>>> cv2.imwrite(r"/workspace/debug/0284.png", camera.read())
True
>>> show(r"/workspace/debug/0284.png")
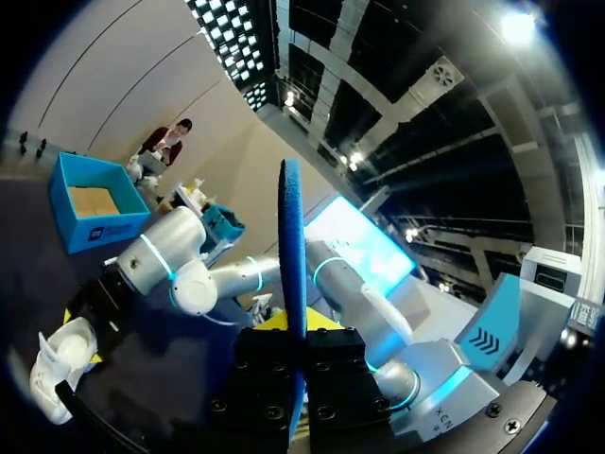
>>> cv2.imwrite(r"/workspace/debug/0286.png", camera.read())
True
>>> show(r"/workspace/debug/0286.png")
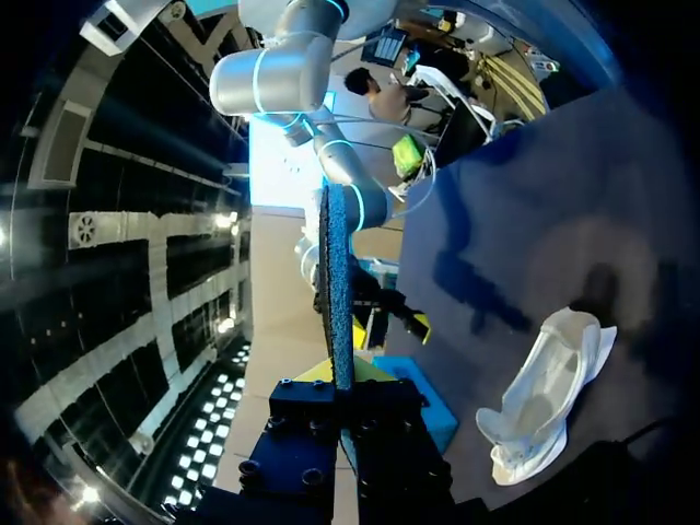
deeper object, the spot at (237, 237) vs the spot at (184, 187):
spot at (237, 237)
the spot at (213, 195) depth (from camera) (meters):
5.6
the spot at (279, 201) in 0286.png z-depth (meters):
1.9
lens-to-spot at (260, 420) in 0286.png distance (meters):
1.8
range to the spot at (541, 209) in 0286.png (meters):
0.3
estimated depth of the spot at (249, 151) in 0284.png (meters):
2.4
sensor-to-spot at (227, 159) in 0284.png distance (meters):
2.4
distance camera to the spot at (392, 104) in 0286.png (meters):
1.4
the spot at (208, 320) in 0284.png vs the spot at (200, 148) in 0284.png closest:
spot at (208, 320) in 0284.png
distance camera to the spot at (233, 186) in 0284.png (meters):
2.4
